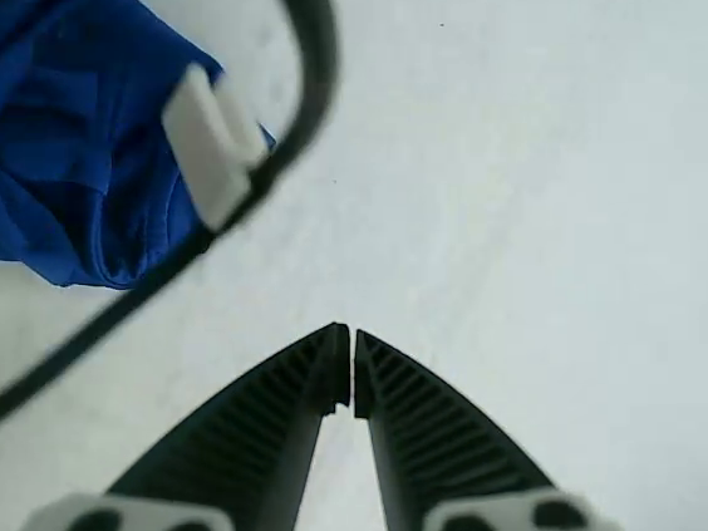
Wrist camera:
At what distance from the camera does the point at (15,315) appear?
227 mm
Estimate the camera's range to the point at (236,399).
105 mm
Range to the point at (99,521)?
74 mm
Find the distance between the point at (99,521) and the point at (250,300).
169 mm
